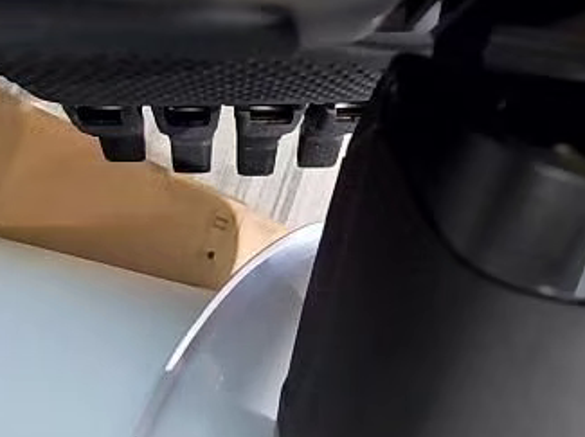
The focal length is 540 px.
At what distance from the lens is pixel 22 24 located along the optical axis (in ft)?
0.193

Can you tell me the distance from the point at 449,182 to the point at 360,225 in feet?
0.047

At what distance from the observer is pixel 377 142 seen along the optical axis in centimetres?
7.0

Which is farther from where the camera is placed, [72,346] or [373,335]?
[72,346]

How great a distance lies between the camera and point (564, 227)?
2.37 inches

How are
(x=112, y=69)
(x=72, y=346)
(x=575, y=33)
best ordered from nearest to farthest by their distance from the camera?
1. (x=575, y=33)
2. (x=112, y=69)
3. (x=72, y=346)

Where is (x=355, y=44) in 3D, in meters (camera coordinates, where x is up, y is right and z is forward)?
(0.023, 0.008, 0.073)

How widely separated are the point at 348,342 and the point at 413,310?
0.043 ft

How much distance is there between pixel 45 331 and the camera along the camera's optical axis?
18.9 cm

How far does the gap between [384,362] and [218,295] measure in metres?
0.075

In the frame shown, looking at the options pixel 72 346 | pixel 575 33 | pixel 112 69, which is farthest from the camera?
pixel 72 346

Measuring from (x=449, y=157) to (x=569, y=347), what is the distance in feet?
0.083

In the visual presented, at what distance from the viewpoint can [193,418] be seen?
133 mm

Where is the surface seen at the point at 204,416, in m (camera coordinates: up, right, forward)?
(-0.049, -0.022, 0.134)

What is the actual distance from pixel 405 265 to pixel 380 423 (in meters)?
0.024

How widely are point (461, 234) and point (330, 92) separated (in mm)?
37

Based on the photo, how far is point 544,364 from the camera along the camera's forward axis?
66mm

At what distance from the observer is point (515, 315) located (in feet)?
0.210

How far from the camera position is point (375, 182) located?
0.071 m

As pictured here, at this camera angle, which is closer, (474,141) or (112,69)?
(474,141)

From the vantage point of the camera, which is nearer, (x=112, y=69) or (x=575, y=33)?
(x=575, y=33)

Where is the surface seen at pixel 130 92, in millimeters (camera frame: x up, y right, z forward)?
(22, -28, 92)

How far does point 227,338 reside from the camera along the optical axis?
5.49 inches
